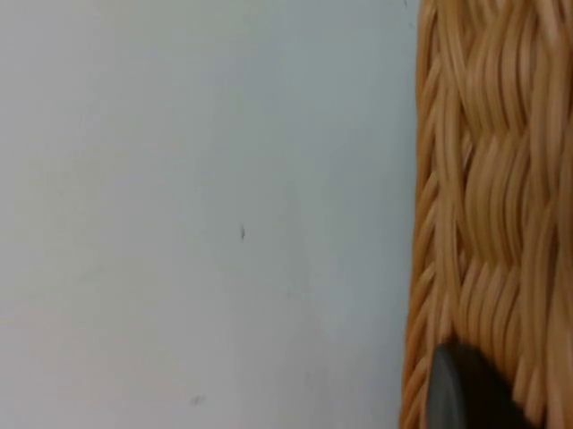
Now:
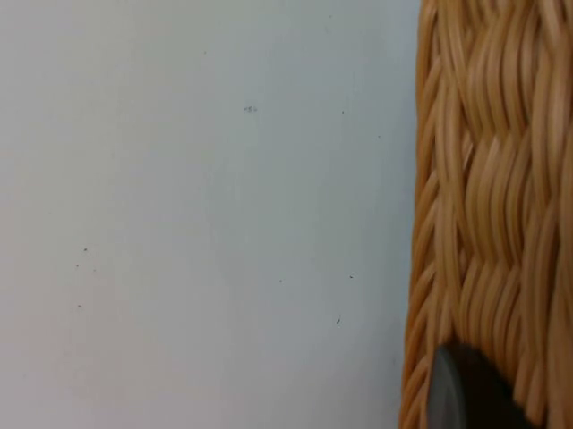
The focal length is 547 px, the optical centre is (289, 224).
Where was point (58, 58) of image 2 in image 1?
out of view
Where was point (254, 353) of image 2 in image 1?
out of view
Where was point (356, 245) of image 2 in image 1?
out of view
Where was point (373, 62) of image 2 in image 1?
[350, 317]
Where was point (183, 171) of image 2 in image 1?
out of view
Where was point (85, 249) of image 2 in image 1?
out of view
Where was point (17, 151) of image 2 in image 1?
out of view
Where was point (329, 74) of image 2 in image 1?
[297, 345]
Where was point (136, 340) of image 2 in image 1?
out of view
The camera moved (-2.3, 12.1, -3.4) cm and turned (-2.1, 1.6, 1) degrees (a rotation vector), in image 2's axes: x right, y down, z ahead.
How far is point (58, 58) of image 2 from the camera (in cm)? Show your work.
Match in image 1: out of view, so can't triangulate
Depth ≈ 21.0 cm
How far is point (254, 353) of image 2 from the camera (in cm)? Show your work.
Match in image 1: out of view, so can't triangulate
Depth ≈ 25.4 cm
